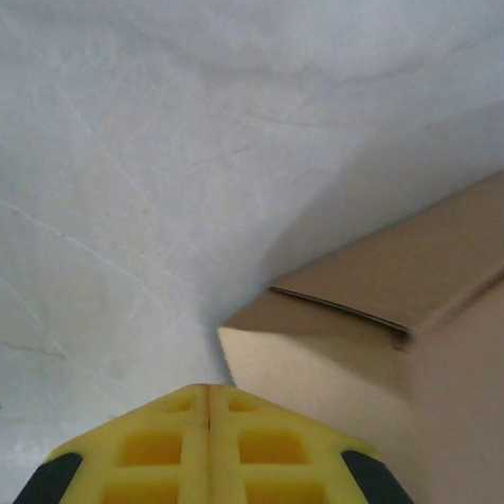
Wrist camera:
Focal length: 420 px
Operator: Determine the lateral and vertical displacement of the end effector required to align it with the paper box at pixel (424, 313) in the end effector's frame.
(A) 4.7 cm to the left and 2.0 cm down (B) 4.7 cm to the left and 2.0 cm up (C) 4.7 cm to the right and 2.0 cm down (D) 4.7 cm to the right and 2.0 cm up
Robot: D
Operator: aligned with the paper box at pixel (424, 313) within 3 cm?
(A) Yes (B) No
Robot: B
